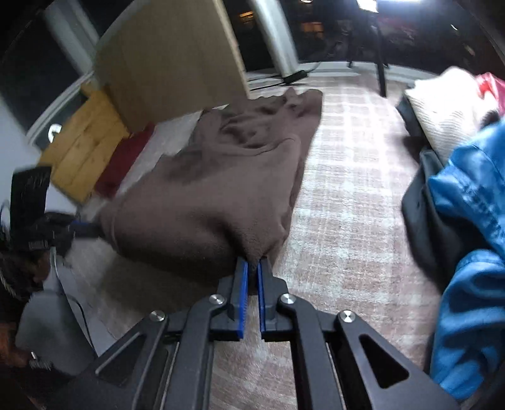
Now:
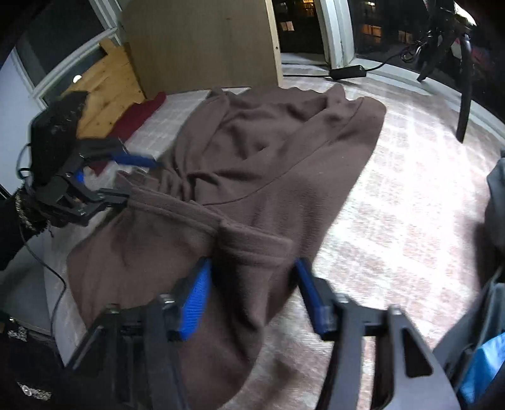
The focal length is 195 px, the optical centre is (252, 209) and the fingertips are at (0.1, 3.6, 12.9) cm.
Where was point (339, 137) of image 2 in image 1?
[298, 114]
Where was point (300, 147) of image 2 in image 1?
[278, 123]
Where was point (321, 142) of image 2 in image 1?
[288, 120]
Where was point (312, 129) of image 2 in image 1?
[281, 115]
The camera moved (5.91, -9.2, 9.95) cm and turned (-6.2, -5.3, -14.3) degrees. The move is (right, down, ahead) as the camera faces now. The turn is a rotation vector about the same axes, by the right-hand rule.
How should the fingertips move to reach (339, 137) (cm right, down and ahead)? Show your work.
In image 1: (298, 114)
Lens distortion: too large to triangulate
Depth by eye ≈ 17.2 cm
Right of the camera ≈ 8.8 cm
Down from the camera ≈ -7.3 cm
From the fingertips = (right, down, depth) − fingertips = (8.8, -7.3, 17.2) − (0.1, 3.6, 12.9) = (8.7, -10.9, 4.3) cm
If I closed now, would that point be between the fingertips? no
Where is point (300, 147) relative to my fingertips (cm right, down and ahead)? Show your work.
In image 1: (278, 123)
Lens distortion: too large to triangulate
Depth by eye ≈ 16.8 cm
Right of the camera ≈ 4.5 cm
Down from the camera ≈ -5.7 cm
From the fingertips = (right, down, depth) − fingertips = (4.5, -5.7, 16.8) − (0.1, 3.6, 12.9) = (4.4, -9.3, 3.9) cm
If I closed now, would that point be between the fingertips? no
